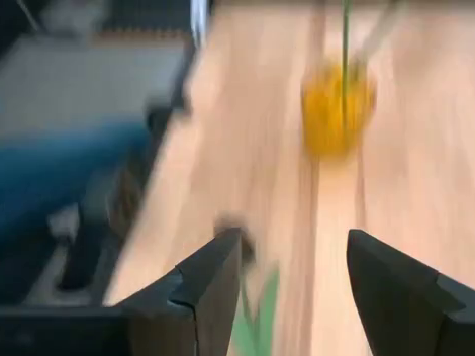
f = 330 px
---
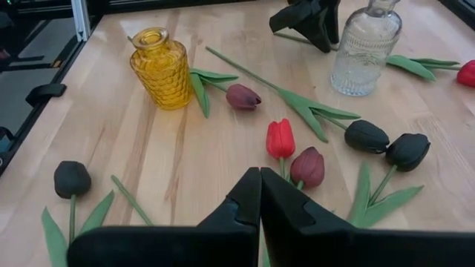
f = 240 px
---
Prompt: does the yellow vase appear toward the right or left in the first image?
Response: right

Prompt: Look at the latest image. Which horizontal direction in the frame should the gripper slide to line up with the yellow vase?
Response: left

